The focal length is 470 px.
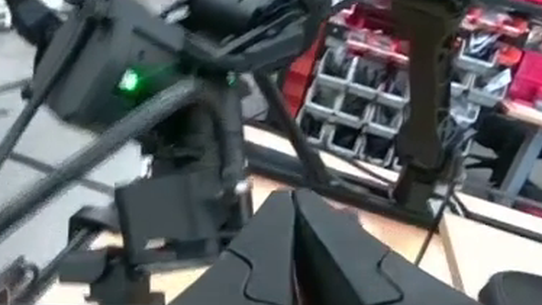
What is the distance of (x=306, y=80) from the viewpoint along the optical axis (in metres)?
2.374

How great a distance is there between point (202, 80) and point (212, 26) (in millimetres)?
43

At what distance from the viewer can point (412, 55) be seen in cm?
54.3

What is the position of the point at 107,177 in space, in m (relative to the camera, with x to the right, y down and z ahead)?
(-0.732, 0.113, 2.077)

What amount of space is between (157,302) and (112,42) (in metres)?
0.170

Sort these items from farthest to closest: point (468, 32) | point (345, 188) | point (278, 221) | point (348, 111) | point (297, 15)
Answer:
1. point (348, 111)
2. point (468, 32)
3. point (345, 188)
4. point (297, 15)
5. point (278, 221)

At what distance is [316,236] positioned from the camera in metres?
0.082

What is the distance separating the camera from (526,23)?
78.93 inches

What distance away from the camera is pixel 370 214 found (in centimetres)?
68.1

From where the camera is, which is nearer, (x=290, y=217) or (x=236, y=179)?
(x=290, y=217)

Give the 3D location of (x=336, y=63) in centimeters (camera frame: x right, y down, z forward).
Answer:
(30.7, -42.1, 221.7)

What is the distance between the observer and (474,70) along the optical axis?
2.023m

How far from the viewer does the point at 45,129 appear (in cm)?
228.2

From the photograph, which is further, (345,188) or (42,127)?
(42,127)

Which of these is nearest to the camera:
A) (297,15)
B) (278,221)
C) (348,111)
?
(278,221)

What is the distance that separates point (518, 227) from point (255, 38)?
0.648m

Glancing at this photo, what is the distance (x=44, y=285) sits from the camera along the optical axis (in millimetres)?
405

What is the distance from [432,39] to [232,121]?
1.061ft

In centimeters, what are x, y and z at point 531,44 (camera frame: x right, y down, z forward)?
(115.4, -48.2, 212.4)

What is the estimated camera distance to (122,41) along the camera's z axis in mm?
234

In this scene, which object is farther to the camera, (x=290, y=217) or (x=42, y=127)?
(x=42, y=127)

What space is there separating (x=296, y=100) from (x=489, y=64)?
2.944 ft

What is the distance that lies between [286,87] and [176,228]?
228.7cm
